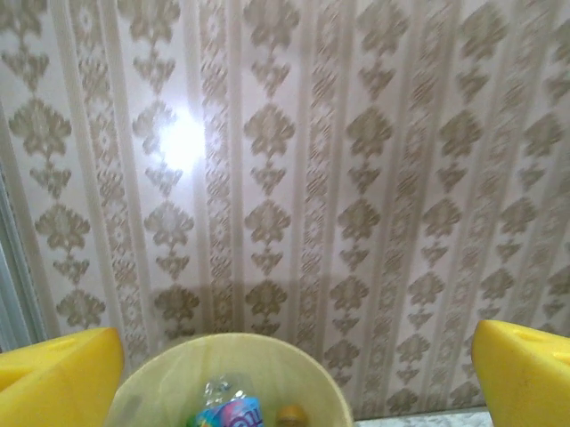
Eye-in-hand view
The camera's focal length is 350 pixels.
Is the target, the bin located at (134, 391), left or right of where the fingers are? The lateral correction needed for the bin located at (134, 391) is to the left.
Is the target, the bottles located at (227, 411), left or right of where the fingers are? The lateral correction needed for the bottles located at (227, 411) is to the left.
how much up/down does the arm need to go, in the gripper frame, to face the bottles located at (227, 411) straight on In the end effector's frame, the bottles located at (227, 411)'s up/down displacement from the approach line is 32.9 cm down.
How deep is the bottles located at (227, 411) relative to the fingertips, in the gripper's pointing direction? Projected onto the approach axis, the distance from the fingertips to the bottles located at (227, 411) comes to 20.3 cm.
Would you say the end effector should go up or down, in its camera view, to point directly at the bin located at (134, 391)? To point straight at the bin located at (134, 391), the robot's hand shifts in its camera picture down.
How far in front of the tool tip does the bin located at (134, 391) sit along the gripper's axis, ignoring sideways offset? Along the gripper's pointing direction, the bin located at (134, 391) lies ahead of the fingertips by 21.2 cm.
